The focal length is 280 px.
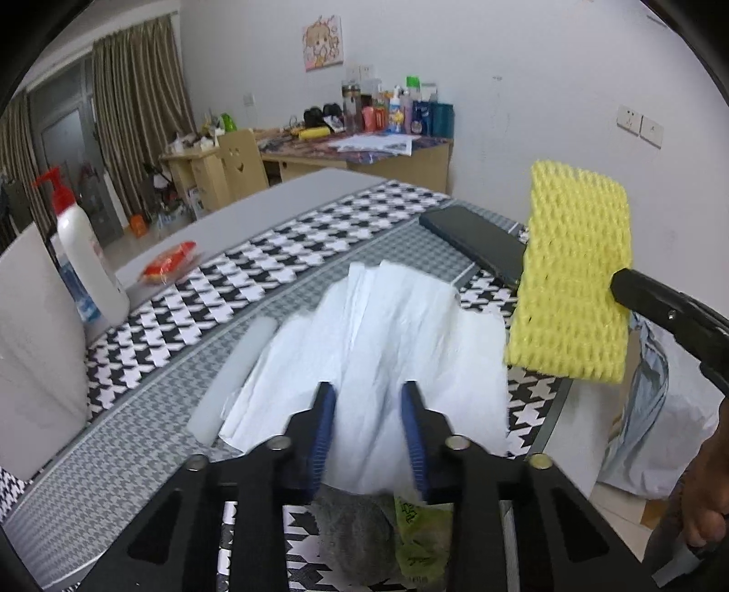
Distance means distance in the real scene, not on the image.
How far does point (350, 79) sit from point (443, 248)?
1.27 meters

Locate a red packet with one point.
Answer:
(171, 262)

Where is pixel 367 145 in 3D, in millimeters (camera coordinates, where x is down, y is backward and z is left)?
(-501, -712, -3)

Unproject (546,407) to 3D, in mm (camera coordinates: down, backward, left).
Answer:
(61, -155, -122)

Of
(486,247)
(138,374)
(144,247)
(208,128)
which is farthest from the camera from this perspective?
(144,247)

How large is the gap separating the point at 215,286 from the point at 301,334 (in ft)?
0.56

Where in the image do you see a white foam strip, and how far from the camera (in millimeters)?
(237, 364), 180 millimeters

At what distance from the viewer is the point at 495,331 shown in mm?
138

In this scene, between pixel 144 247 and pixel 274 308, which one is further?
pixel 144 247

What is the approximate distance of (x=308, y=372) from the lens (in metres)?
0.13

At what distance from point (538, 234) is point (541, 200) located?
2.0cm

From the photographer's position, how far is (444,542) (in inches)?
4.05

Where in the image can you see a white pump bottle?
(87, 260)

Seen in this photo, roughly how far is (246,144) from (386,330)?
3.326 ft

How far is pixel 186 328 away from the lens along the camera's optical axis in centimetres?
22.1

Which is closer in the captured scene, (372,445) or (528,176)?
(372,445)

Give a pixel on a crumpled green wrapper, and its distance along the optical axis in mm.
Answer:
(419, 538), 107 mm

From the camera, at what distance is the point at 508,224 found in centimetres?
34.0

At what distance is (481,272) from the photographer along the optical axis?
26.1cm

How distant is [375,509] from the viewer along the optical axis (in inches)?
4.76

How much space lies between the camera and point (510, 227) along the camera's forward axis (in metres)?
0.33
